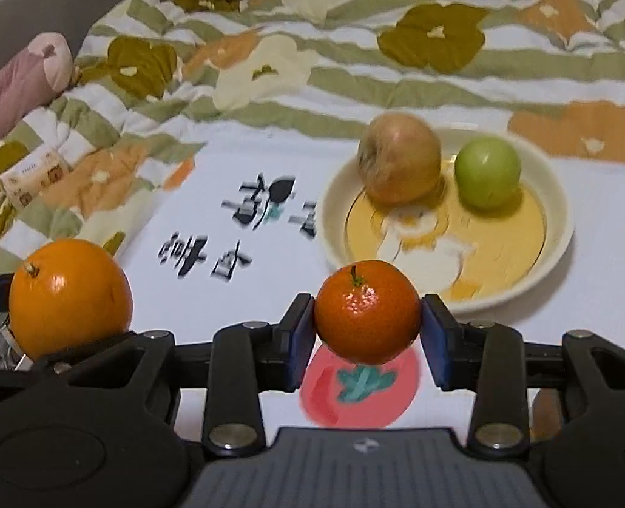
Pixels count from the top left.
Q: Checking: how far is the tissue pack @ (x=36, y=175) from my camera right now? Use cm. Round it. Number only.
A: 83
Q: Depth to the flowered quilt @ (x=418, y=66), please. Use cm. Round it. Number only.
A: 89
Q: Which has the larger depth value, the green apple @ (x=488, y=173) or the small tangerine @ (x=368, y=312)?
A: green apple
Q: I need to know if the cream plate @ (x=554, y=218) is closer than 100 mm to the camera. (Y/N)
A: N
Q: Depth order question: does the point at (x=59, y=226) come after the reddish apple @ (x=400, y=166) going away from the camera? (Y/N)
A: Y
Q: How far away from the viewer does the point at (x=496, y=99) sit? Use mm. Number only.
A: 744
